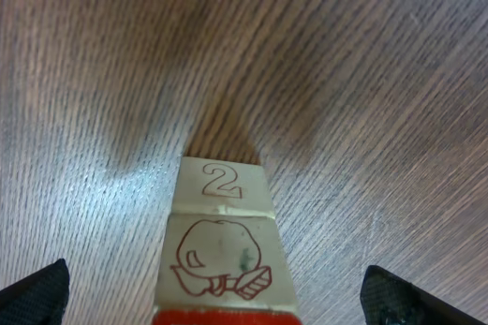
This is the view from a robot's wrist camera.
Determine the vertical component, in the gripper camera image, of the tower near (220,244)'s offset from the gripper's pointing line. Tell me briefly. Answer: Roughly 2.0 cm up.
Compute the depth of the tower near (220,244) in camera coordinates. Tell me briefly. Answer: Depth: 7.9 cm.
